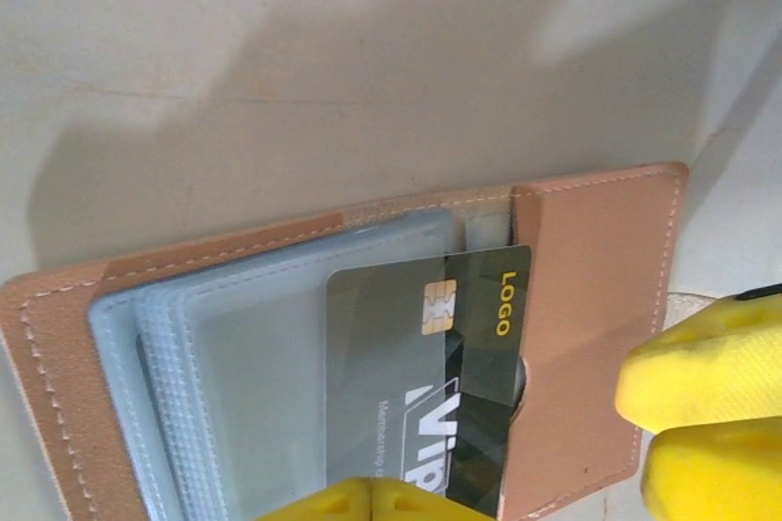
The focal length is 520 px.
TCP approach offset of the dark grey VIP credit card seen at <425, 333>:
24 millimetres
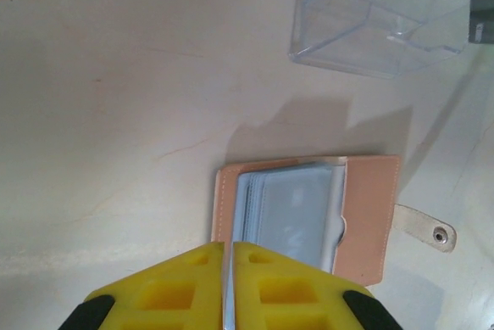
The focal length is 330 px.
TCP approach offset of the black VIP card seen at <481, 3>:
245 millimetres
